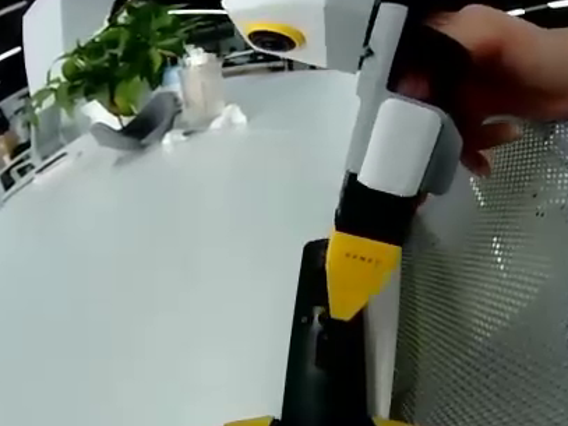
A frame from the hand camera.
What's the camera's distance to the surface at 108,221?
A: 0.184 m
B: 0.295 m
B
Is the surface at 392,294 further away from the camera than the surface at 422,168?
A: No
B: Yes
B
Depth to the surface at 162,214, please.
A: 0.282 m
B: 0.540 m
C: 1.032 m
A
how far away is the surface at 116,224 from the camera in this shot
A: 0.285 m
B: 0.149 m
A
Estimate depth: the surface at 359,278.
A: 0.066 m
B: 0.042 m
C: 0.026 m
D: 0.106 m
D
Give me the depth of the surface at 482,59.
A: 0.049 m
B: 0.111 m
C: 0.074 m
C
